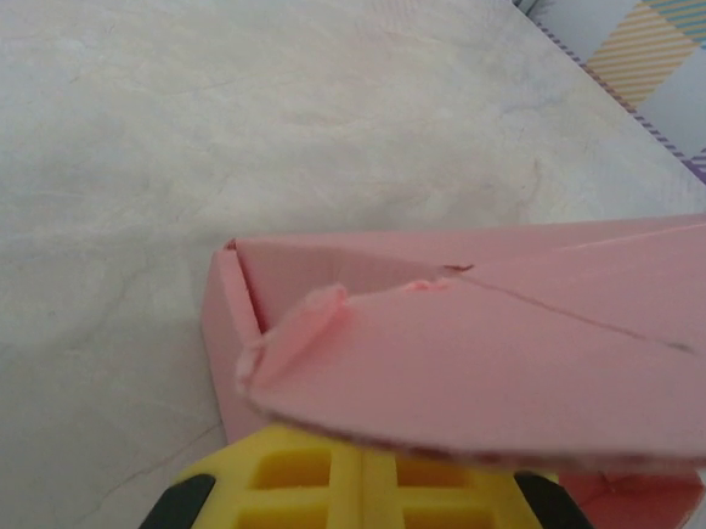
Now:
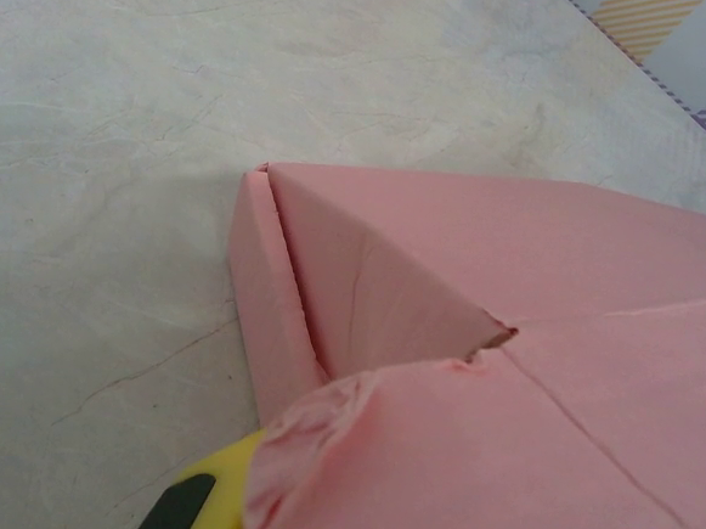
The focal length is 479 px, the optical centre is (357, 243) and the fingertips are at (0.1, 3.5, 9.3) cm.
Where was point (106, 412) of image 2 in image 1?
[123, 509]
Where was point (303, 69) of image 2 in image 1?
[308, 141]
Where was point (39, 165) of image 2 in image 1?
[61, 256]
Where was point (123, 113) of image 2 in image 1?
[139, 197]
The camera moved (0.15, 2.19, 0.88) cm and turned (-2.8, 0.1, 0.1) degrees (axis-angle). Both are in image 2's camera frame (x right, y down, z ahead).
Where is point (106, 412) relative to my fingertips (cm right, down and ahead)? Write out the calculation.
Same point in image 1: (123, 509)
Lens distortion: small
Without the rotation = (123, 509) rotated by (2.8, -0.1, -0.1) degrees = (128, 480)
Parallax in y = 480 - 412 = 68 px
Pixels from centre = 480 - 243 = 237 px
Depth = (focal length · move down - pixels from centre · move ahead) / parallax = (479 · 2.19 - 237 · 0.88) / 68 = (1049.01 - 208.56) / 68 = 840.45 / 68 = 12.4 cm
Right of the camera = (x - centre x) · depth / focal length = (106 - 357) · 12.4 / 479 = -6.5 cm
Down from the camera = (y - centre y) · depth / focal length = (412 - 243) · 12.4 / 479 = 4.4 cm
Offset = (right, down, depth) - fingertips = (-6.5, 4.4, 12.4) - (0.1, 3.5, 9.3) = (-6.6, 0.9, 3.1) cm
Would the fingertips close on that exact spot? no
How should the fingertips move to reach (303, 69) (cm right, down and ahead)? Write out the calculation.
Same point in image 1: (308, 141)
Lens distortion: small
Without the rotation = (308, 141) rotated by (2.8, -0.1, -0.1) degrees = (306, 116)
Parallax in y = 116 - 69 = 47 px
Pixels from centre = 116 - 243 = -127 px
Depth = (focal length · move down - pixels from centre · move ahead) / parallax = (479 · 2.19 - (-127) · 0.88) / 47 = (1049.01 - (-111.76)) / 47 = 1160.77 / 47 = 24.7 cm
Right of the camera = (x - centre x) · depth / focal length = (303 - 357) · 24.7 / 479 = -2.8 cm
Down from the camera = (y - centre y) · depth / focal length = (69 - 243) · 24.7 / 479 = -9.0 cm
Offset = (right, down, depth) - fingertips = (-2.8, -9.0, 24.7) - (0.1, 3.5, 9.3) = (-2.9, -12.5, 15.4) cm
Would the fingertips close on that exact spot? no
